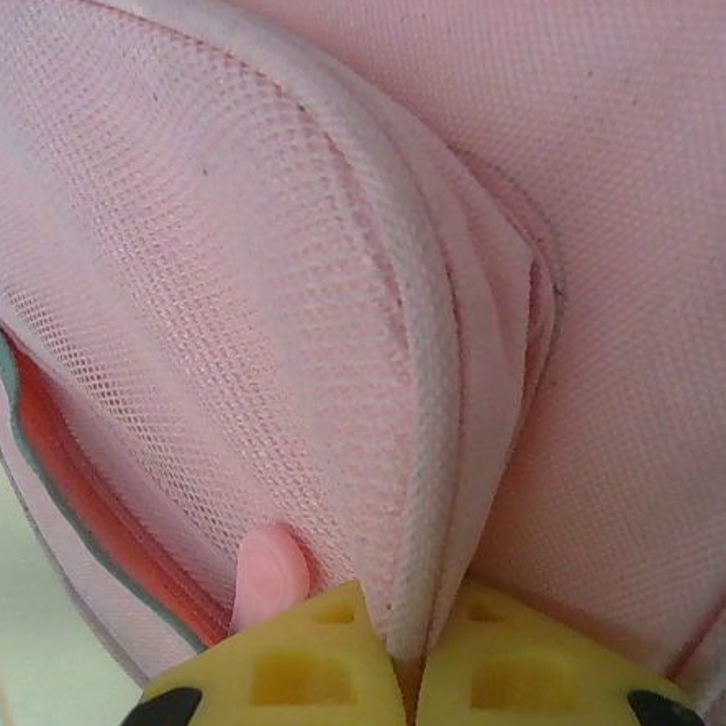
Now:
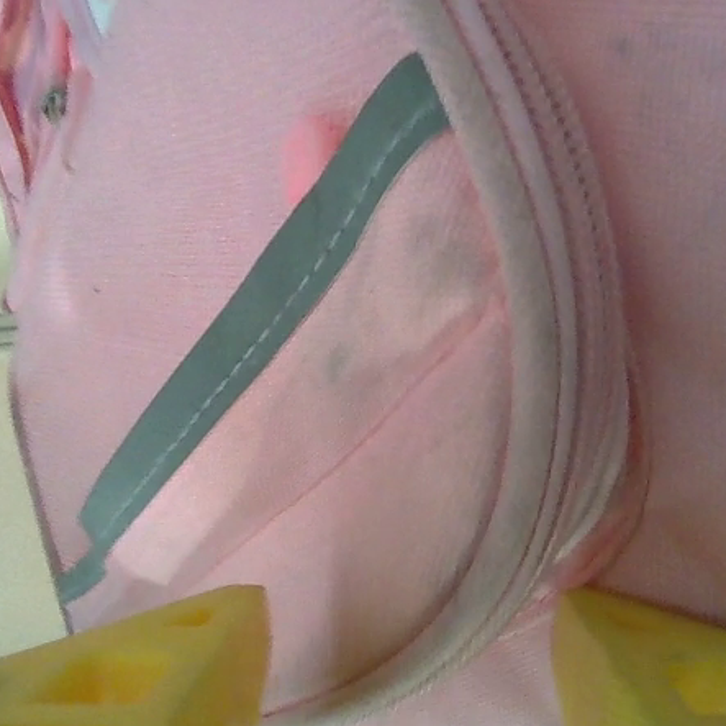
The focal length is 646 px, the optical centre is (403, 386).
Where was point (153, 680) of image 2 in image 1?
on the gripper
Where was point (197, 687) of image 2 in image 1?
on the gripper
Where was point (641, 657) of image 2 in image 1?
on the gripper
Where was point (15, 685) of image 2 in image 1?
on the gripper
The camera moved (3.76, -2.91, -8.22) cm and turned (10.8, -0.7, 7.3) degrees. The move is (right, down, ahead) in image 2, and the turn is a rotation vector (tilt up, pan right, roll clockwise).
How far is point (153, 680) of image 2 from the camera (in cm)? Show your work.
Same point in image 1: it moves with the camera, so can't triangulate
Estimated depth: about 7.1 cm
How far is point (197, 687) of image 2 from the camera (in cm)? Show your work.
Same point in image 1: it moves with the camera, so can't triangulate
Estimated depth: about 6.5 cm
